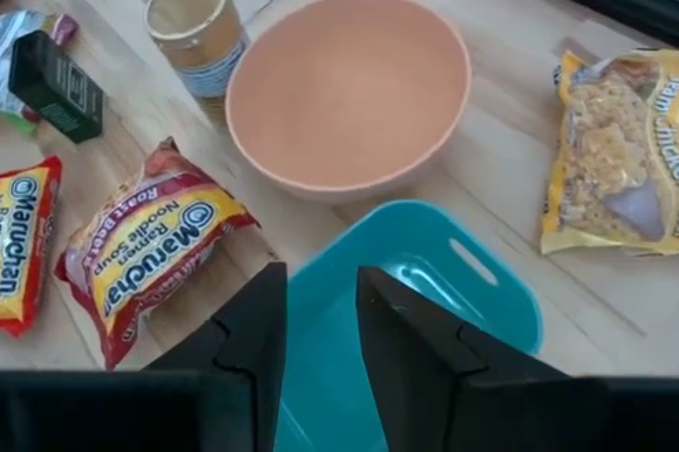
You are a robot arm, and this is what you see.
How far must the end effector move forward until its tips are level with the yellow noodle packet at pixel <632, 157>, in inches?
6 in

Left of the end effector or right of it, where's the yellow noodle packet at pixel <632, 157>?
right

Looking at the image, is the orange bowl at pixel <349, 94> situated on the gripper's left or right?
right

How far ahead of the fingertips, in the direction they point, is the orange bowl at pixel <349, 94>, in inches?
10 in

